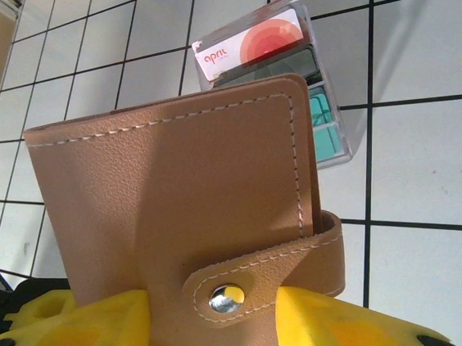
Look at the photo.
(1) How far is the pinkish-tan card holder near (x=172, y=190) from my fingertips?
[1] 3.8 cm
[2] 5.8 cm
Solution: 1
(2) What's the sideways correction so the jaws line up with the white-and-red card near (x=249, y=44)?
[1] right: 3.4 cm
[2] left: 3.4 cm
Solution: 1
(3) Does pointing the jaws straight at the white-and-red card near (x=249, y=44) require an upward or a downward shift in the gripper camera image?
[1] up
[2] down
Solution: 1
(4) What's the remaining forward stroke to the white-and-red card near (x=249, y=44)?
[1] 156.9 cm
[2] 42.3 cm
[3] 81.5 cm
[4] 22.0 cm
Solution: 4
